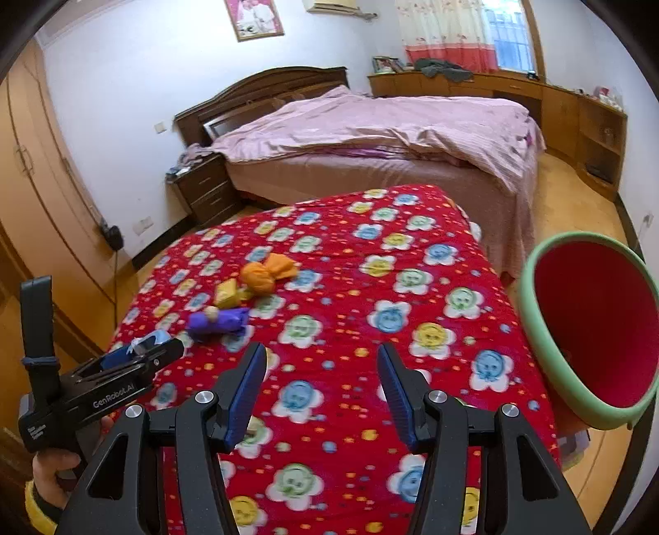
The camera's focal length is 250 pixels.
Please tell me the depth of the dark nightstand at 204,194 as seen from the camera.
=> About 1675 mm.
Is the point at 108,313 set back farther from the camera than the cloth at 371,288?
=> Yes.
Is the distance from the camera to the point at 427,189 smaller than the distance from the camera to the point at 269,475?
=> No.
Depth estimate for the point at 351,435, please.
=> About 162 mm.
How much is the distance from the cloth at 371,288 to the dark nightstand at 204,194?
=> About 1822 mm.
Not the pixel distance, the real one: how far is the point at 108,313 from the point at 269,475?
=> About 949 mm.
